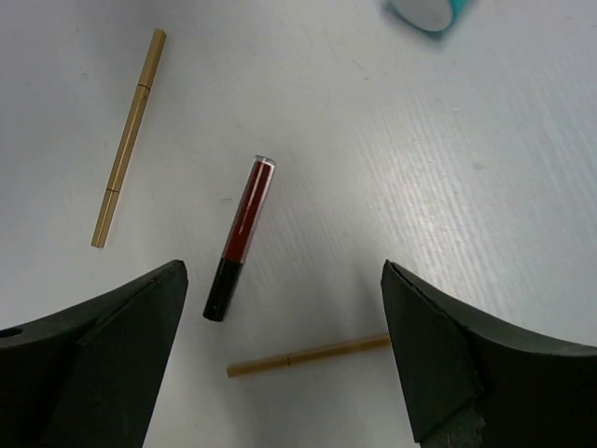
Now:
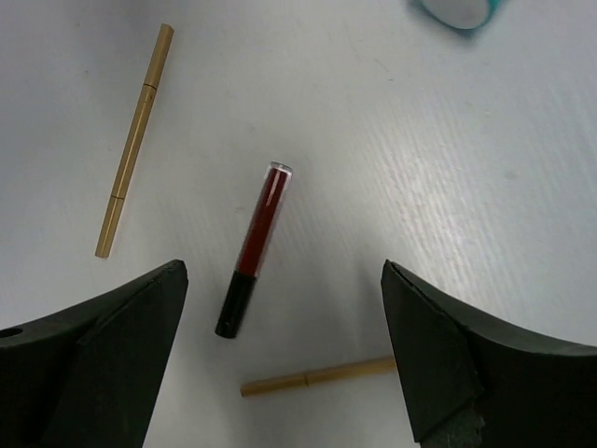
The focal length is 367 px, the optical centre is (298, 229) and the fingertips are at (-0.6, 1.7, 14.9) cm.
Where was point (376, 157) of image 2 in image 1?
[353, 150]
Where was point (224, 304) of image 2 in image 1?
[211, 289]
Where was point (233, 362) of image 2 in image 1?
[220, 343]
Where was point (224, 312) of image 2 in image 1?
[211, 296]
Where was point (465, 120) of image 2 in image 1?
[435, 116]
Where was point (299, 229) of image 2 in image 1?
[283, 218]
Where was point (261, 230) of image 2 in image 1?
[247, 219]
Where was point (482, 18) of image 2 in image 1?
[448, 21]
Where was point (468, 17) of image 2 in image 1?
[436, 20]
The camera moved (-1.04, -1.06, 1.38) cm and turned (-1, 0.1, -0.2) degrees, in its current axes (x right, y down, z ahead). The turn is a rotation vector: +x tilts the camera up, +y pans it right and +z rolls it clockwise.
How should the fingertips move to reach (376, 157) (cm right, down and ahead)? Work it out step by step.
Same point in image 1: (353, 150)
Lens distortion: small
Without the rotation = (353, 150) rotated by (1, -0.1, 0.2) degrees = (353, 143)
Shift in x = 353 - 376 = -23 px
Pixels from centre = 353 - 298 = 55 px
Depth = (focal length × move right - pixels from centre × move ahead) / shift = (367 × (-1.04) - 55 × 1.38) / (-23) = (-381.68 - 75.9) / (-23) = -457.58 / (-23) = 19.9 cm
Right of the camera = (x - centre x) × depth / focal length = (376 - 298) × 19.9 / 367 = 4.2 cm
Down from the camera = (y - centre y) × depth / focal length = (157 - 229) × 19.9 / 367 = -3.9 cm
From the fingertips = (right, down, depth) - fingertips = (4.2, -3.9, 19.9) - (-0.6, 1.7, 14.9) = (4.8, -5.6, 5.0) cm
Is that point where the fingertips would close? no
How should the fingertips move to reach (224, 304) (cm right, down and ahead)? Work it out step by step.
Same point in image 1: (211, 289)
Lens distortion: small
Without the rotation = (211, 289) rotated by (1, -0.1, 0.2) degrees = (210, 282)
Shift in y = 282 - 304 = -22 px
Pixels from centre = 282 - 229 = 53 px
Depth = (focal length × move down - pixels from centre × move ahead) / shift = (367 × (-1.06) - 53 × 1.38) / (-22) = (-389.02 - 73.14) / (-22) = -462.16 / (-22) = 21.0 cm
Right of the camera = (x - centre x) × depth / focal length = (224 - 298) × 21.0 / 367 = -4.2 cm
Down from the camera = (y - centre y) × depth / focal length = (304 - 229) × 21.0 / 367 = 4.3 cm
From the fingertips = (right, down, depth) - fingertips = (-4.2, 4.3, 21.0) - (-0.6, 1.7, 14.9) = (-3.6, 2.6, 6.1) cm
Is that point where the fingertips would close? no
